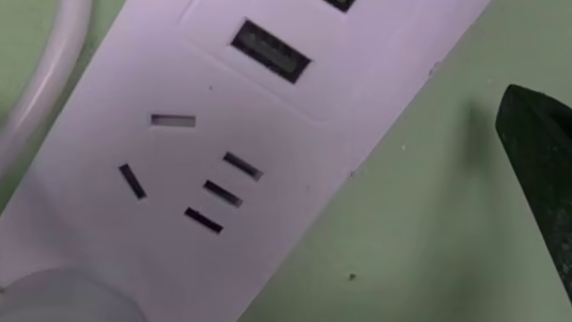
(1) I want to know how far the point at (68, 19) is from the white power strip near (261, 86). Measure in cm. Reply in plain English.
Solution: roughly 4.2 centimetres
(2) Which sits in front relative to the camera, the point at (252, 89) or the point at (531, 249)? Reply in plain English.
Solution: The point at (252, 89) is the nearer one.
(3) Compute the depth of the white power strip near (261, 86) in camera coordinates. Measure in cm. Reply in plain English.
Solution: 11.4 centimetres.
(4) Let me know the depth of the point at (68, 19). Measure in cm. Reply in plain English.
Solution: It's about 12.6 centimetres away.
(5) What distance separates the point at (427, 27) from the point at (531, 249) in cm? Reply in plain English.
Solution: Approximately 7.2 centimetres.
